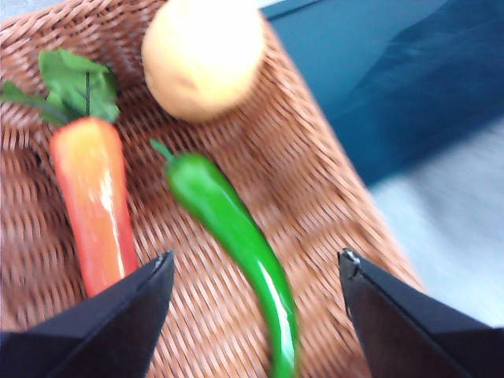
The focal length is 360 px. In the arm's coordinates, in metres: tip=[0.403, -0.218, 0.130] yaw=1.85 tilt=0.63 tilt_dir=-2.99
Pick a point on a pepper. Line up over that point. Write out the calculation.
Pepper: pixel (237, 229)
Going straight down, the gripper lands at: (245, 271)
Gap right in the picture ~ -0.005 m
Gap up in the picture ~ 0.024 m
Picture right, in the arm's axes = (cos(yaw), sin(yaw)) = (cos(1.85), sin(1.85)) = (-0.276, 0.961)
Picture up, in the arm's axes = (-sin(yaw), cos(yaw)) = (-0.961, -0.276)
Move = gap right * picture right + gap up * picture up = -0.005 * (-0.276, 0.961) + 0.024 * (-0.961, -0.276) = (-0.022, -0.011) m
New position = tip + move = (0.403, -0.218) + (-0.022, -0.011) = (0.381, -0.229) m
Distance to move = sqrt((-0.022)**2 + (-0.011)**2) = 0.025 m
Lined up to begin with (within 0.02 m)? 0.025 >= 0.02, so no
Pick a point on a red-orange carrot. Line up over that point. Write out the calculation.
Red-orange carrot: pixel (91, 201)
Going straight down, the gripper lands at: (245, 271)
Gap right in the picture ~ -0.087 m
Gap up in the picture ~ 0.037 m
Picture right, in the arm's axes = (cos(yaw), sin(yaw)) = (cos(1.85), sin(1.85)) = (-0.276, 0.961)
Picture up, in the arm's axes = (-sin(yaw), cos(yaw)) = (-0.961, -0.276)
Move = gap right * picture right + gap up * picture up = -0.087 * (-0.276, 0.961) + 0.037 * (-0.961, -0.276) = (-0.012, -0.094) m
New position = tip + move = (0.403, -0.218) + (-0.012, -0.094) = (0.391, -0.312) m
Distance to move = sqrt((-0.012)**2 + (-0.094)**2) = 0.095 m
Lined up to begin with (within 0.02 m)? 0.095 >= 0.02, so no
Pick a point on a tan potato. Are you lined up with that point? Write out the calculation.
Tan potato: pixel (203, 56)
Going straight down, the gripper lands at: (245, 271)
Gap right in the picture ~ -0.026 m
Gap up in the picture ~ 0.109 m
Picture right, in the arm's axes = (cos(yaw), sin(yaw)) = (cos(1.85), sin(1.85)) = (-0.276, 0.961)
Picture up, in the arm's axes = (-sin(yaw), cos(yaw)) = (-0.961, -0.276)
Move = gap right * picture right + gap up * picture up = -0.026 * (-0.276, 0.961) + 0.109 * (-0.961, -0.276) = (-0.098, -0.055) m
New position = tip + move = (0.403, -0.218) + (-0.098, -0.055) = (0.305, -0.273) m
Distance to move = sqrt((-0.098)**2 + (-0.055)**2) = 0.112 m
Lined up (within 0.02 m)? 0.112 >= 0.02, so no
